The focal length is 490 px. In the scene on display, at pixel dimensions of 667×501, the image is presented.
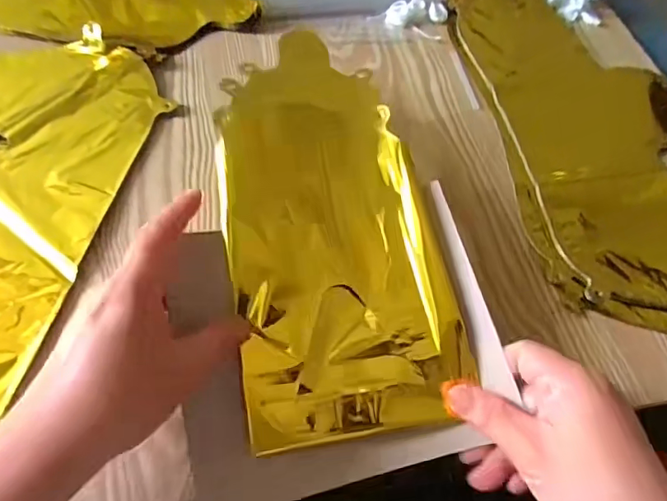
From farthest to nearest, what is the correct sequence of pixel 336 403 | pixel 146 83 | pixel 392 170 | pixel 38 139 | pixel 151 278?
pixel 146 83
pixel 38 139
pixel 392 170
pixel 336 403
pixel 151 278

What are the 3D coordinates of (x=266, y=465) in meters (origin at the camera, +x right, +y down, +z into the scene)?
(-0.038, 0.122, 0.278)

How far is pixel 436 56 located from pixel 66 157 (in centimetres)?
35.3

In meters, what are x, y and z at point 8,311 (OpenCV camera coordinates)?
(-0.210, 0.040, 0.318)

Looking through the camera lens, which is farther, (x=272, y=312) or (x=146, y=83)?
(x=146, y=83)

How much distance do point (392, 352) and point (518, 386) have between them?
7.3 centimetres

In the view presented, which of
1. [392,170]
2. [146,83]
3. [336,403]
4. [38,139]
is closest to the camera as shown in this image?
[336,403]

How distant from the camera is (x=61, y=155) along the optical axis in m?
0.387

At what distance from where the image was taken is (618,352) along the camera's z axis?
1.109 feet

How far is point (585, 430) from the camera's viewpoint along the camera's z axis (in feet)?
0.774

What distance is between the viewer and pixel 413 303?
0.301 m

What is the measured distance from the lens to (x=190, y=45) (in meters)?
0.476

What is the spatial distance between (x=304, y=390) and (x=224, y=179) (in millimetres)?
145

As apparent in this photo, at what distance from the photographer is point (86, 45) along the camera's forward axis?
17.73 inches

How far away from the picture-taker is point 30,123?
1.318 feet

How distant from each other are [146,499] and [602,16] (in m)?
0.641

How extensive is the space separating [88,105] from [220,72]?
12.0cm

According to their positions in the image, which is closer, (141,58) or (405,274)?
(405,274)

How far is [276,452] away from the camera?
28.0 centimetres

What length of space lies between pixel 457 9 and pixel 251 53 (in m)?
0.228

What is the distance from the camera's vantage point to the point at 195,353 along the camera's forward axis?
0.881 feet

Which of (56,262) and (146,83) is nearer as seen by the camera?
(56,262)

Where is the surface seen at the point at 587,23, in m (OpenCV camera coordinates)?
(0.282, -0.252, 0.545)
